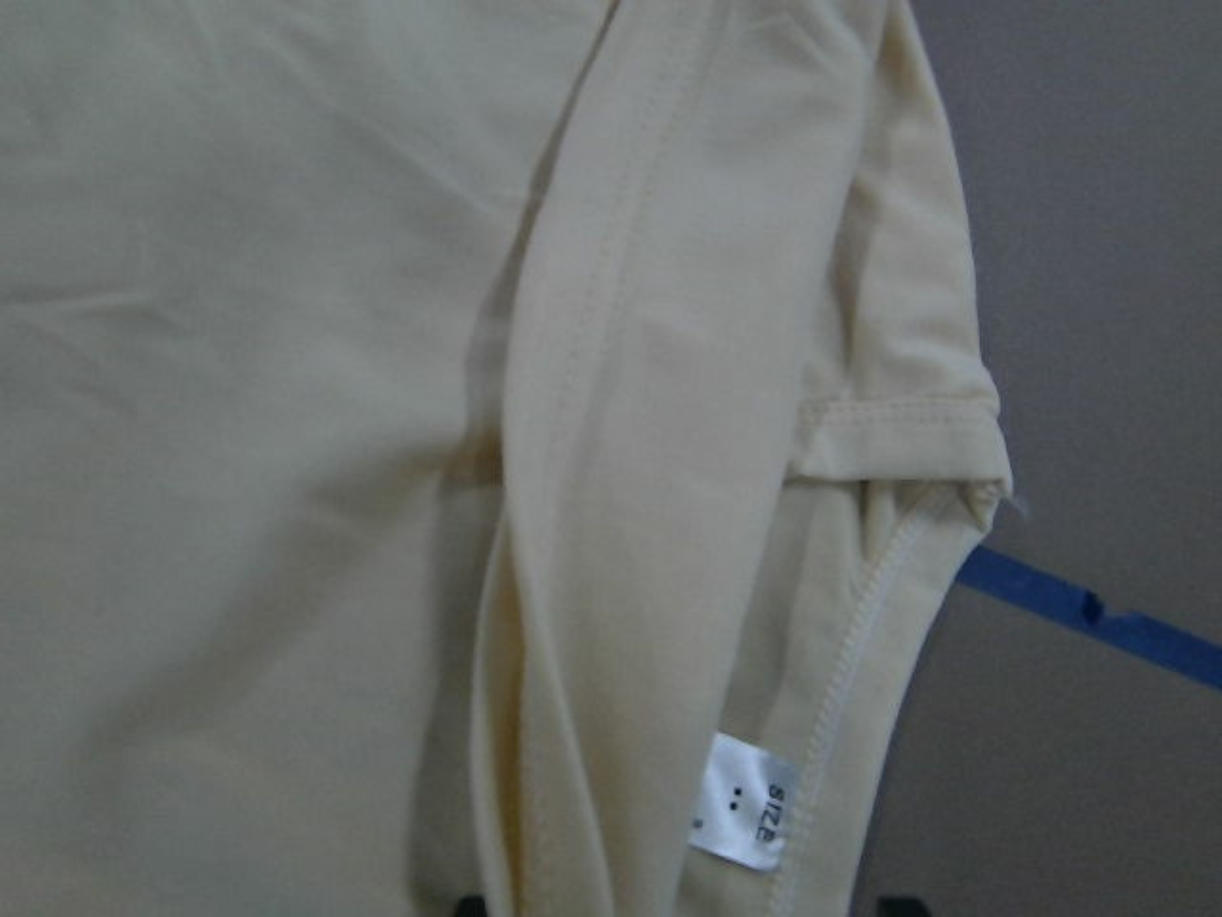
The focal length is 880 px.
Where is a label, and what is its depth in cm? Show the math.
Position in the image: (749, 805)
Edge pixels: (732, 862), (758, 750)
Size in the image = √((758 - 732)² + (862 - 750)²) = 115 px
Physical size ≈ 2.0 cm
Depth = focal length × physical size / size in the image = 880 × 2.0 / 115 = 15.3 cm
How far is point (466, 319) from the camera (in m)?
0.178
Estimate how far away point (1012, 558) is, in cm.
19.9
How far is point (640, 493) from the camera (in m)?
0.172
